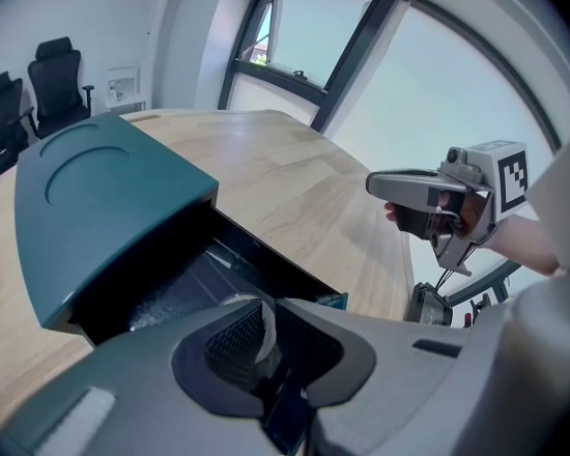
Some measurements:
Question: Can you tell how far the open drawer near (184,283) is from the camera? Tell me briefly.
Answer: 120 mm, roughly.

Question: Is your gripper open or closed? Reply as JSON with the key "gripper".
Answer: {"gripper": "open"}

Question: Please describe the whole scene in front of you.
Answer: A dark teal box with an open black drawer sits on a light wooden table, with my gripper's dark fingers reaching toward it. On the right, a hand holds another gripper device with a black-and-white square marker on it. Black office chairs stand at the left, and there are dark-framed windows behind the table.

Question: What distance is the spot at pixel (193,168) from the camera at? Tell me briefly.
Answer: Depth: 117 mm.

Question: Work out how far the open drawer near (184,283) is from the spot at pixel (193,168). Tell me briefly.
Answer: 103 mm or so.

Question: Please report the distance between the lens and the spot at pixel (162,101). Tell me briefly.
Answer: 1174 mm from the camera.

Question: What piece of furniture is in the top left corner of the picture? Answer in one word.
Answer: Chair

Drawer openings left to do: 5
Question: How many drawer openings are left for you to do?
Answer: 5 drawer openings

